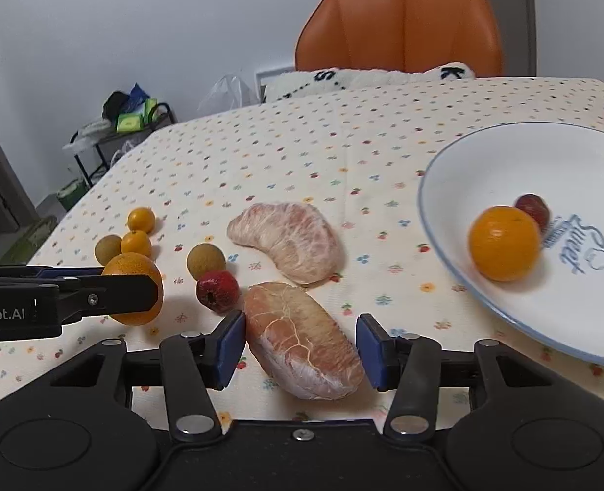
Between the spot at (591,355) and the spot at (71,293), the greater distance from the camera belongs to the spot at (71,293).
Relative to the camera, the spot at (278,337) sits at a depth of 5.0 inches.
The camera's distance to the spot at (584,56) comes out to 36.2 inches.
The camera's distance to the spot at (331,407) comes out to 6.0 inches.
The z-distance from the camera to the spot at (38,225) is 86.7 inches.
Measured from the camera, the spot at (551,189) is 8.4 inches away.
